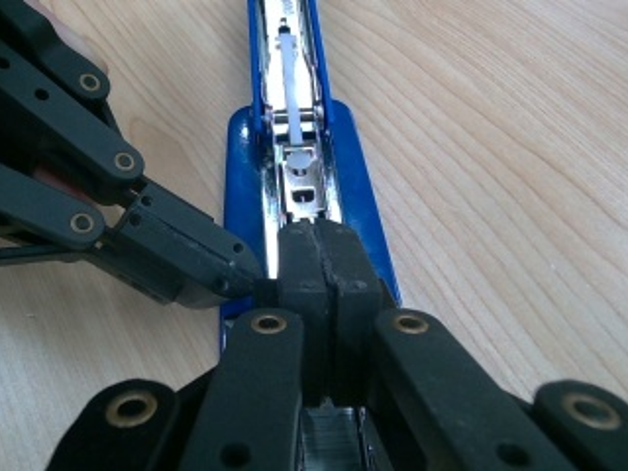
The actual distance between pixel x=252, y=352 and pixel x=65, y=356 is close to 9.1 centimetres.
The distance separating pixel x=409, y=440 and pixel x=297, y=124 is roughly 9.5 centimetres.
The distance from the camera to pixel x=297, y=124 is 13.5 centimetres.
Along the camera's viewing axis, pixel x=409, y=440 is 7.4 centimetres out.
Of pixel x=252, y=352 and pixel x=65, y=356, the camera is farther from pixel x=65, y=356.
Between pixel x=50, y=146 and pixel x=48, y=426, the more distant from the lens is pixel x=48, y=426.
